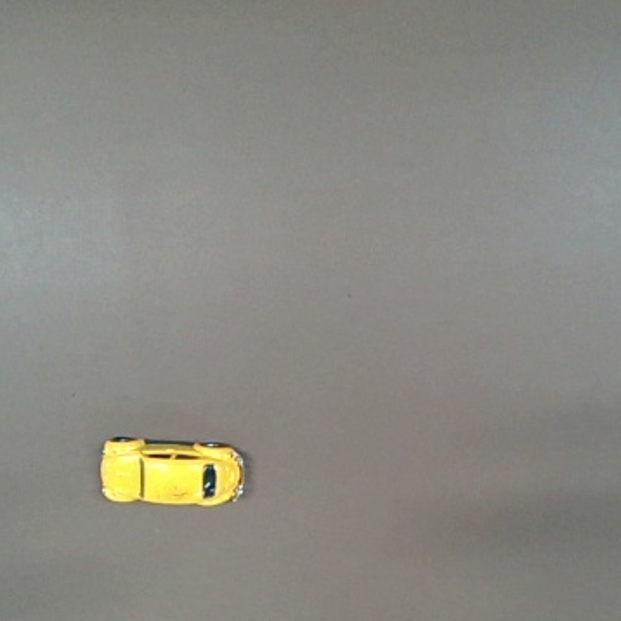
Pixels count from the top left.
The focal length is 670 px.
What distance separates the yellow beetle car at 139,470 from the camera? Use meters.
0.497m

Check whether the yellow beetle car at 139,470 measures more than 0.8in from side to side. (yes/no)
yes

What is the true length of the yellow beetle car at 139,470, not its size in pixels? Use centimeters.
10.6cm

